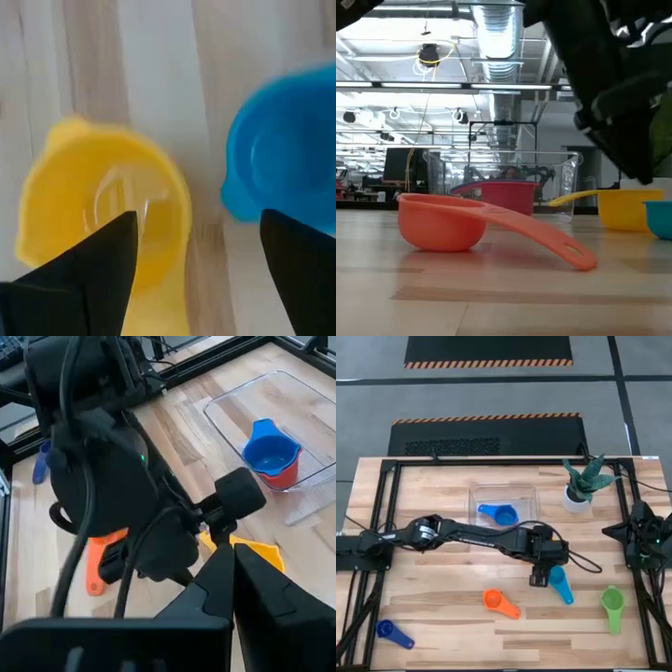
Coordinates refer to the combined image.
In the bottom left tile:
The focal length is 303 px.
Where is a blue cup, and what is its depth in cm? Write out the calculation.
Location: (271, 450)
Edge pixels: (250, 436), (297, 477)
Size in the image = √((297 - 250)² + (477 - 436)²) = 62 px
Real size ≈ 9.7 cm
Distance from the camera = focal length · real size / size in the image = 303 · 9.7 / 62 = 47.4 cm
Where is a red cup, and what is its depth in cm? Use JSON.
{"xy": [280, 474], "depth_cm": 44.0}
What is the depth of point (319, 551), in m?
0.404
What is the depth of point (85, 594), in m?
0.457
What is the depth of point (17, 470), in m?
0.724
